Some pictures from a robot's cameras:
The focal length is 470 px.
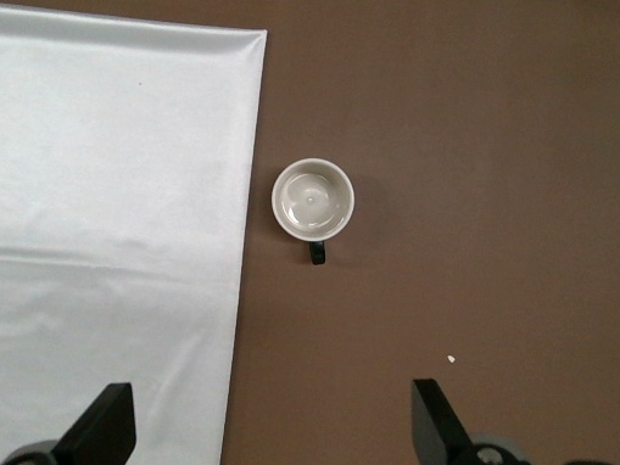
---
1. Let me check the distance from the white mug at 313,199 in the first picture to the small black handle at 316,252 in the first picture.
approx 2.8 in
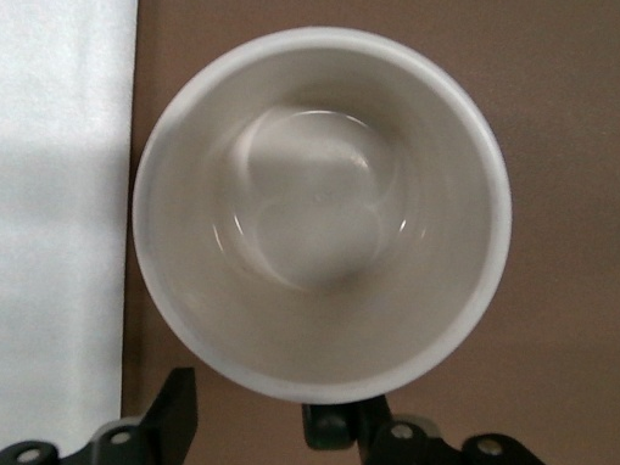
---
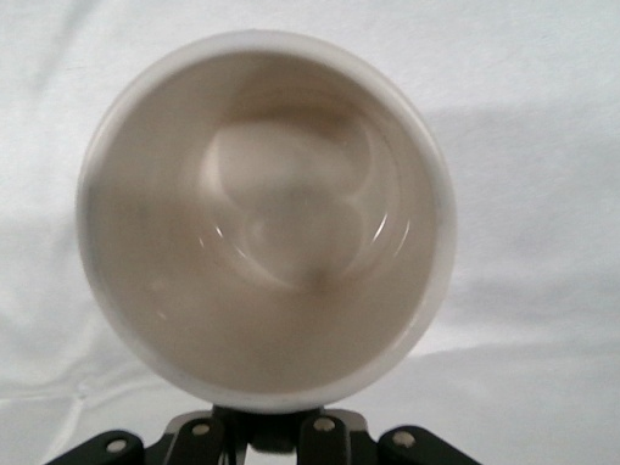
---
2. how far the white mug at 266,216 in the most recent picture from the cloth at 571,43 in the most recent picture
I'd say 8.1 in.
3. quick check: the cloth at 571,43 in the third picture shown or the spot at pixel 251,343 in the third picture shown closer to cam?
The spot at pixel 251,343 in the third picture shown is closest.
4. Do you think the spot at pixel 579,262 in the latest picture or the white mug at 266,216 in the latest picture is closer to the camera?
The white mug at 266,216 in the latest picture sits closer.
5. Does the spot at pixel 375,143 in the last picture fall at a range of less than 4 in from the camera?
No
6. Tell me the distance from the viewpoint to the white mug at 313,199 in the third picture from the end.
It's 24.6 in away.
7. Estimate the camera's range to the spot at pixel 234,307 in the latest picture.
Somewhere near 6.8 in.
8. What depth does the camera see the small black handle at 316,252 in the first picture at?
24.1 in, roughly.
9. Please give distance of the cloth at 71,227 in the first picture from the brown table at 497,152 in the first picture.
My estimate is 22.7 in.
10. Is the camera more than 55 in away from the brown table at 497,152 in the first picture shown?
No
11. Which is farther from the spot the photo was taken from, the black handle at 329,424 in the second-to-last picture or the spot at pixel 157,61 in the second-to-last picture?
That would be the spot at pixel 157,61 in the second-to-last picture.
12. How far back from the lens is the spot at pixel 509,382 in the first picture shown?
25.5 in or so.
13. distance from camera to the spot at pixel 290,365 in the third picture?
Estimated at 6.0 in.
